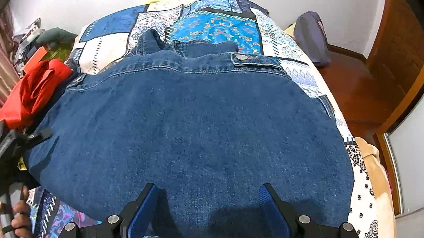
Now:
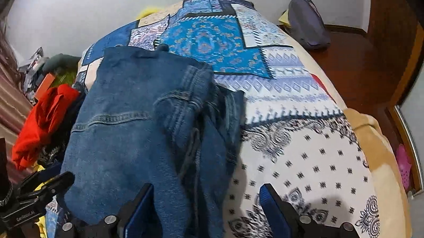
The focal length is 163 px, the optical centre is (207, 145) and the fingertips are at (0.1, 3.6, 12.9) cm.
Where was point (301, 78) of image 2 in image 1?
[315, 99]
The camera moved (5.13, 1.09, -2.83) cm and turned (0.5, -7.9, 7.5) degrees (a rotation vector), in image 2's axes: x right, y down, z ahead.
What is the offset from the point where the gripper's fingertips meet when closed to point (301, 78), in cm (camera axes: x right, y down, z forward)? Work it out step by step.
Same point in image 1: (315, 99)
Lens distortion: too large to triangulate
Estimated depth ≈ 24.5 cm
Right of the camera ≈ 17.4 cm
Down from the camera ≈ -12.3 cm
Offset = (right, down, depth) - fingertips = (17.4, -12.3, 24.5) - (0.1, 3.6, 12.9) = (17.3, -15.9, 11.6) cm
Between the fingers? no
